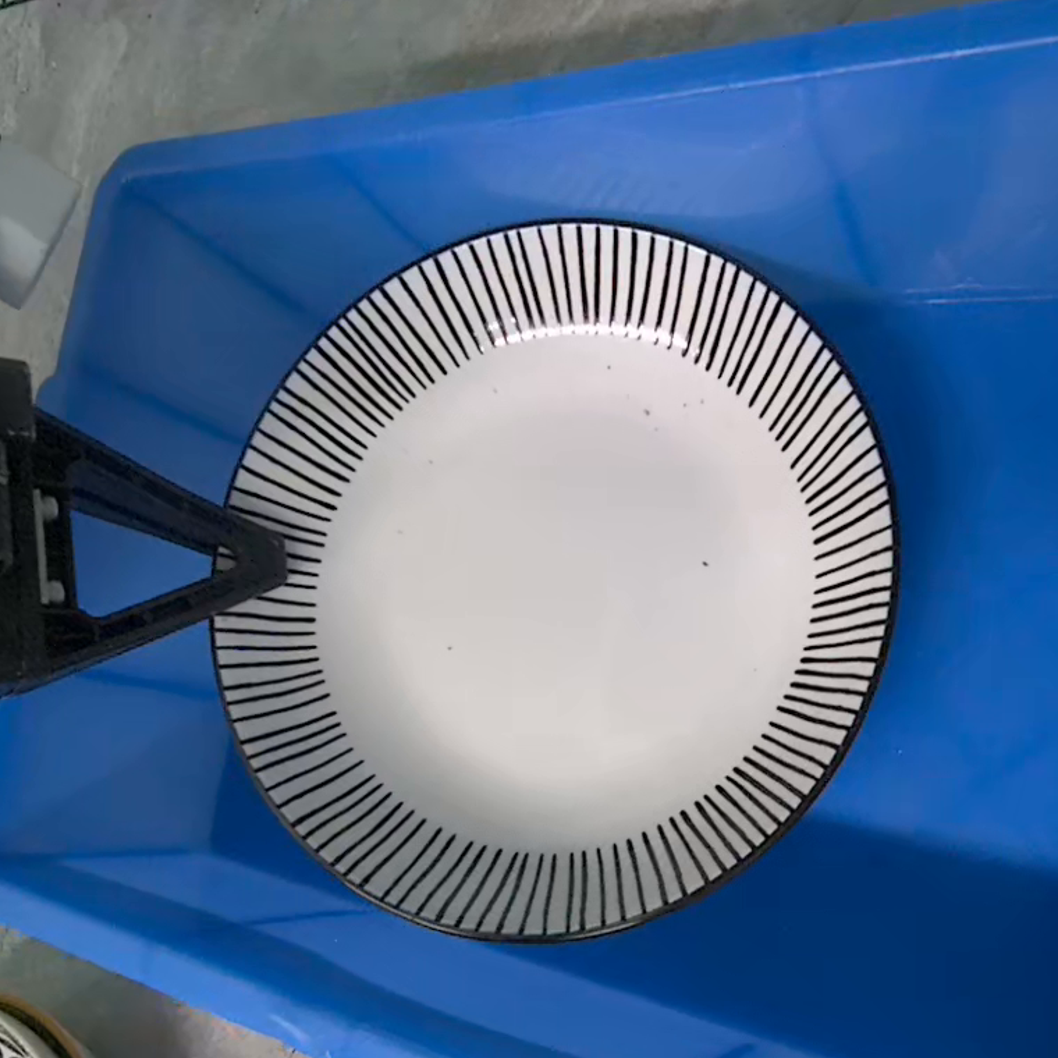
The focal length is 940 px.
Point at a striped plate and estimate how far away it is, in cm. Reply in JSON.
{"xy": [550, 681], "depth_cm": 30.3}
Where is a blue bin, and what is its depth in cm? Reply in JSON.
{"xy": [1051, 194], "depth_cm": 24.0}
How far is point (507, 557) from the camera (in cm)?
31.3
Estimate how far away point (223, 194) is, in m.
0.319
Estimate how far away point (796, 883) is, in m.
0.278
